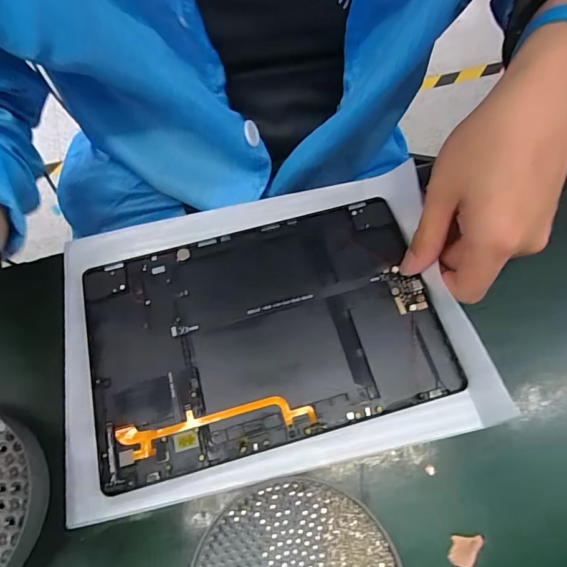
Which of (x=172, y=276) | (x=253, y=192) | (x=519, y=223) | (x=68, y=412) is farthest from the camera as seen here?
(x=253, y=192)

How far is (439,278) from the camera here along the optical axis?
0.287m

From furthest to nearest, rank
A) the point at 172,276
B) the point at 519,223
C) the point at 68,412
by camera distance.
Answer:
1. the point at 172,276
2. the point at 68,412
3. the point at 519,223

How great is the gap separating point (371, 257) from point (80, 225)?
307mm

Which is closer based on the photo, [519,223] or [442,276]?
[519,223]

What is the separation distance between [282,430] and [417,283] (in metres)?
0.140

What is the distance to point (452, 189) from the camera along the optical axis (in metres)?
0.257

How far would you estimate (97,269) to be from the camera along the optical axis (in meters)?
0.308

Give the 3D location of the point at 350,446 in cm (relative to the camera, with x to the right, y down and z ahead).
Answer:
(4.1, 10.1, 25.7)

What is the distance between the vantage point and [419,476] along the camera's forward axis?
0.861 ft

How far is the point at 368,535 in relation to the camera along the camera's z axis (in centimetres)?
23.1

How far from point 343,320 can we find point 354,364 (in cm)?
3.1

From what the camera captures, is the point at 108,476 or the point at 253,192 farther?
the point at 253,192

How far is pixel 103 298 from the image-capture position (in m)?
0.300

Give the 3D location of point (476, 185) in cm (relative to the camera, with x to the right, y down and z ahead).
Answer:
(11.3, -5.7, 24.3)

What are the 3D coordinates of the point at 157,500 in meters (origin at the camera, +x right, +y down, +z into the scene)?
(-0.075, 0.130, 0.249)

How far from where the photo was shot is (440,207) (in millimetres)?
267

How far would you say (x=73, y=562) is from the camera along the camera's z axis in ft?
0.789

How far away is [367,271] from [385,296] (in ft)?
0.076

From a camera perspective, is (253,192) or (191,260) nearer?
(191,260)

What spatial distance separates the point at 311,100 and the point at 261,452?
280 millimetres

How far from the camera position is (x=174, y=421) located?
0.873ft

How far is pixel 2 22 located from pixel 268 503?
309 millimetres
